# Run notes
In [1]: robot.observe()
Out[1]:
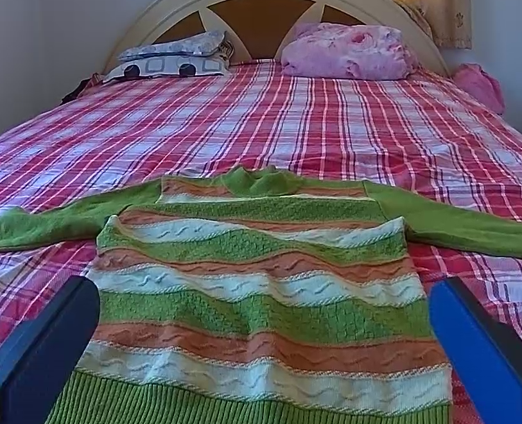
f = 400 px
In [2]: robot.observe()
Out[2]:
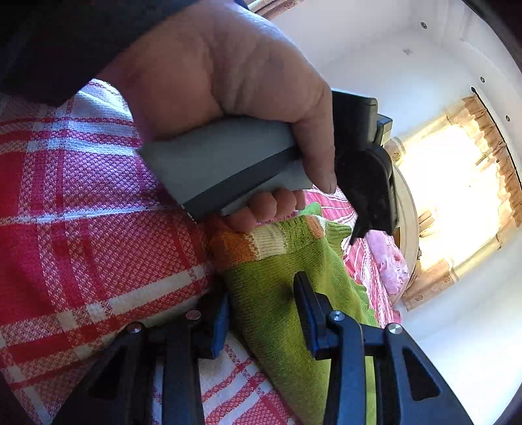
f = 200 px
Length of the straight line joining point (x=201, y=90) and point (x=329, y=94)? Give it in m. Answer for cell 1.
0.48
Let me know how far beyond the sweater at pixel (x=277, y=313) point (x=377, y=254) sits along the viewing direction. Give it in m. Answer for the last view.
1.08
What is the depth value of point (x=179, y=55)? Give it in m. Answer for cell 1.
1.74
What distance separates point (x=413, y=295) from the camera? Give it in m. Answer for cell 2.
1.41
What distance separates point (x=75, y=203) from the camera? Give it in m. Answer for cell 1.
0.64
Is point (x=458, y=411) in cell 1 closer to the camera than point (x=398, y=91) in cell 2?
Yes.
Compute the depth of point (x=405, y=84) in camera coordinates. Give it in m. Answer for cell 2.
1.27
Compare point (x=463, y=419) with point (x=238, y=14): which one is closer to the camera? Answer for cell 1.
point (x=463, y=419)
